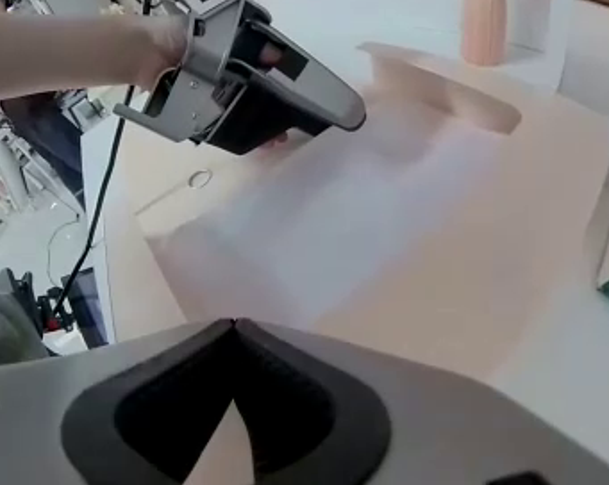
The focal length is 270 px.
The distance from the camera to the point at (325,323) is 173 mm.
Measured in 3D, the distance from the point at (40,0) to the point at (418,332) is 2970 mm.
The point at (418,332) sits 160 mm from the camera.
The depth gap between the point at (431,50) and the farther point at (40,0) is 624 mm.
